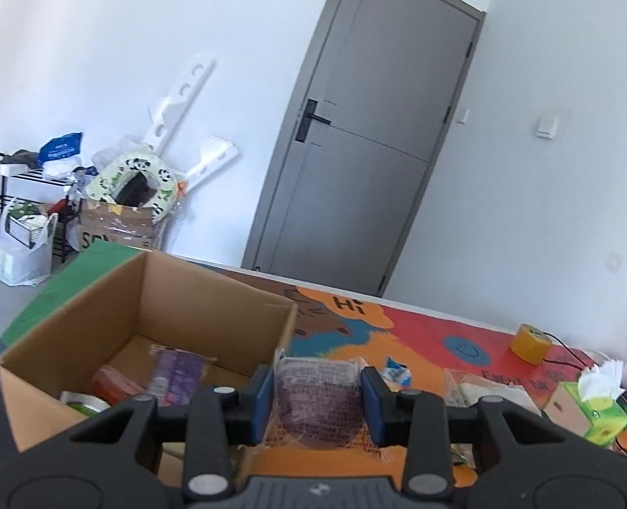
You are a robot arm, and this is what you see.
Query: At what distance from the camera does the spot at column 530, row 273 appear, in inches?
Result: About 45.4 in from the camera.
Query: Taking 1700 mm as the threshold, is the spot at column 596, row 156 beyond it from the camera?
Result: No.
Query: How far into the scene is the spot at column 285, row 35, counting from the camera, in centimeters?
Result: I'd estimate 167.9 cm.
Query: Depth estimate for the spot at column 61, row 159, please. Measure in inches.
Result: I'd estimate 63.9 in.
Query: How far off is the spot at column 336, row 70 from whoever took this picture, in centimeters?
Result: Around 178.1 cm.
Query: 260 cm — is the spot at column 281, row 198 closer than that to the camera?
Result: Yes.
